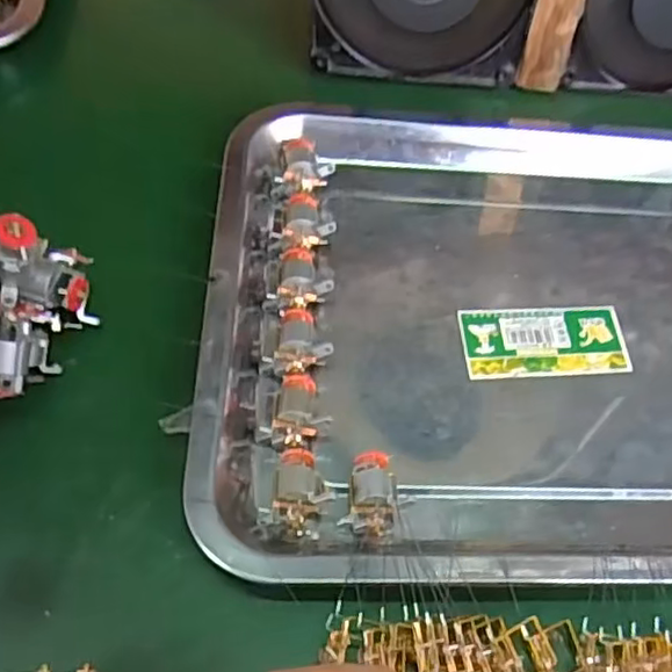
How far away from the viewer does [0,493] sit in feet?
0.978

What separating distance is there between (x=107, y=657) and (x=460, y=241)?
0.253m

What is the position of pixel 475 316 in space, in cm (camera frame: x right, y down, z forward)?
(6.8, -0.8, 35.5)

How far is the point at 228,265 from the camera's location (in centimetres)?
34.9

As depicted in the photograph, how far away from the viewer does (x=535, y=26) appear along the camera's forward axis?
427 mm

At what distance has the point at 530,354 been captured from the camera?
342mm

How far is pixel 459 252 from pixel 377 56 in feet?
0.452

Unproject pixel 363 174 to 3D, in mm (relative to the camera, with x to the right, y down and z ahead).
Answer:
(17, -84, 416)

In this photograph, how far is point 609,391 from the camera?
33.1cm

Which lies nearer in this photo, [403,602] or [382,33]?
[403,602]

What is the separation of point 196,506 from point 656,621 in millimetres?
178

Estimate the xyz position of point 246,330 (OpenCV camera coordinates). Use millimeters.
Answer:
(-40, -1, 352)

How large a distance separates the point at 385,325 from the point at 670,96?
0.859ft

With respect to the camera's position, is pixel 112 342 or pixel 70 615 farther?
pixel 112 342

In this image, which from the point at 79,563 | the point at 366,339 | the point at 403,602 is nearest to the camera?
the point at 403,602

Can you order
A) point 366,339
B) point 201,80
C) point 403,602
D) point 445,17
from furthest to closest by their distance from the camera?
point 201,80 → point 445,17 → point 366,339 → point 403,602

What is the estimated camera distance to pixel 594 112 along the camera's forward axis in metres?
0.476

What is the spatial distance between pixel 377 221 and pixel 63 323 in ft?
0.523

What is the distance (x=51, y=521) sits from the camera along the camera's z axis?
29.0 cm

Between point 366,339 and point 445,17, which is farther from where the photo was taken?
point 445,17

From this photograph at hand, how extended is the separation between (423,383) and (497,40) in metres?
0.219

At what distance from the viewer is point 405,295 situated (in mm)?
360

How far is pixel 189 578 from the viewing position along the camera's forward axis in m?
0.277
